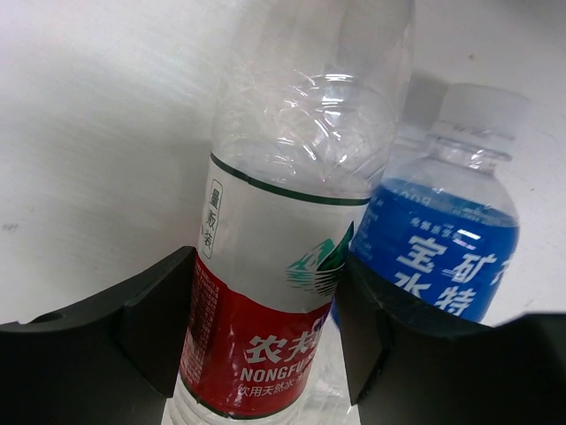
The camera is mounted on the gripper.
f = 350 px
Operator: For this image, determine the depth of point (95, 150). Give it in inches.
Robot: 5.6
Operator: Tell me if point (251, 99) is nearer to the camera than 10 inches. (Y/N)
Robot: Y.
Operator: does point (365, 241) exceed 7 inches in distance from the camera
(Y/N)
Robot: N.
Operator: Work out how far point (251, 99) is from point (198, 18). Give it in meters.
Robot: 0.044
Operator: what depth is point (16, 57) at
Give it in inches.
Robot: 4.9
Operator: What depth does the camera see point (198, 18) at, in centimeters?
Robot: 13.0
